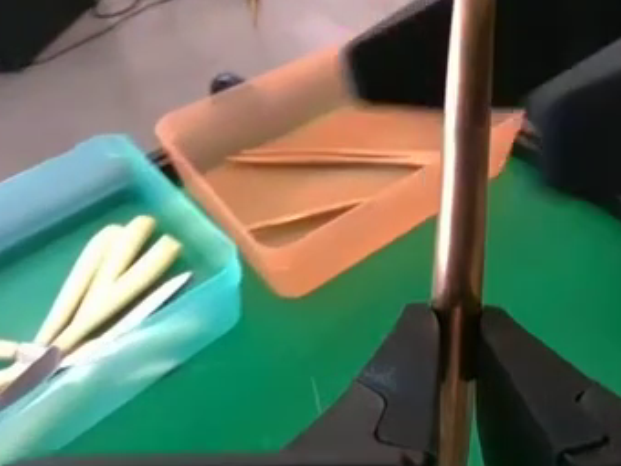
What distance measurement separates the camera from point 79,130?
2063 millimetres

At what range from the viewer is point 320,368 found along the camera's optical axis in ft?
1.317

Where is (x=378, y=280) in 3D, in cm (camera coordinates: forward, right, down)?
(44.4, 5.3, 3.6)

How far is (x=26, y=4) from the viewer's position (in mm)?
2290

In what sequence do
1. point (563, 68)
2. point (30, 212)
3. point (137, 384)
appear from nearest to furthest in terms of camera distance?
point (563, 68) < point (137, 384) < point (30, 212)

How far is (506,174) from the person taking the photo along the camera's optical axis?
50.6 cm

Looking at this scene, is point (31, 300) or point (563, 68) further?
point (31, 300)

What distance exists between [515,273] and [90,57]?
226.3cm

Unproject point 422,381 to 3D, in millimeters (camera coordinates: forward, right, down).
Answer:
(74, 14, 19)

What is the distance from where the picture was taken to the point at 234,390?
1.309ft

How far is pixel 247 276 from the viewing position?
46.1 cm

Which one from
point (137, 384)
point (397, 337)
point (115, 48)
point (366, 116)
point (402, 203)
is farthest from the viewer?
point (115, 48)

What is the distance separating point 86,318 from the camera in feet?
1.447

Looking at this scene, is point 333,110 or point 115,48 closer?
point 333,110

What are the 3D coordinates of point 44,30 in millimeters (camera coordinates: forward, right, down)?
(2390, -986, -766)

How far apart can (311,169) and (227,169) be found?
7.5 centimetres

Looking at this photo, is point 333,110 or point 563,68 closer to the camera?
point 563,68

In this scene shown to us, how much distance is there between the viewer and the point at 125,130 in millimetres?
2040

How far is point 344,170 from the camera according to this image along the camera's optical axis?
0.526 m

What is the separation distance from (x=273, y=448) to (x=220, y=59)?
2.074 metres

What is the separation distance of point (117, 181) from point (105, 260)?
72 millimetres

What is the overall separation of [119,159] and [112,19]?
2286 mm

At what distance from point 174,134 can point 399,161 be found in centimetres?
18.9
